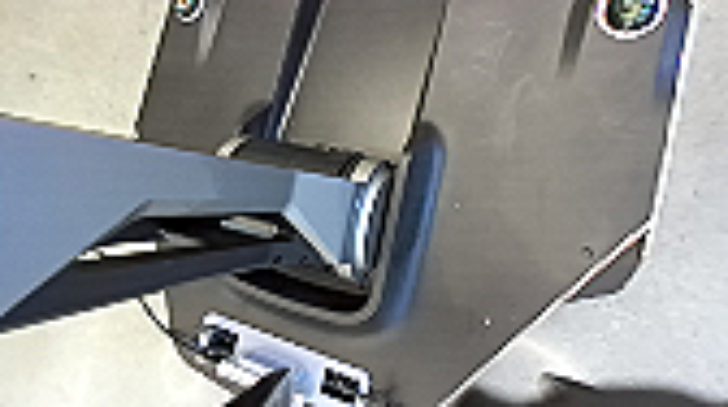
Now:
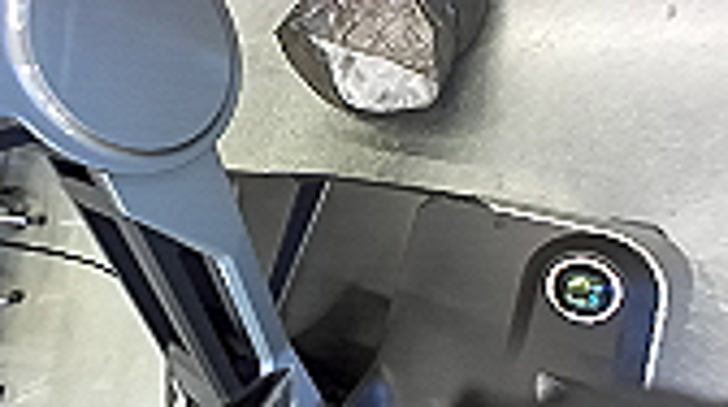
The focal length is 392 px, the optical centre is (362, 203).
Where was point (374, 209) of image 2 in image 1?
out of view
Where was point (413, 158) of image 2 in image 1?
out of view
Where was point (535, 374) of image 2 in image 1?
[585, 93]
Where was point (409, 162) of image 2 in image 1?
out of view
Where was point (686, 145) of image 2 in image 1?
out of view
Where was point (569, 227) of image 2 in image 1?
out of view
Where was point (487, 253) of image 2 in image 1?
out of view
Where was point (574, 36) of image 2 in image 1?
out of view
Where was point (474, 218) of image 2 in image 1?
out of view
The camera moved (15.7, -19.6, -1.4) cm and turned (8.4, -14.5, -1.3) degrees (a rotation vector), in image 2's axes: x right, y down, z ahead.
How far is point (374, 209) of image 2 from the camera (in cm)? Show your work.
Same point in image 1: out of view, so can't triangulate
Depth: about 52.9 cm
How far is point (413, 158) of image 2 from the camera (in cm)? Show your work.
Same point in image 1: out of view, so can't triangulate
Depth: about 75.5 cm
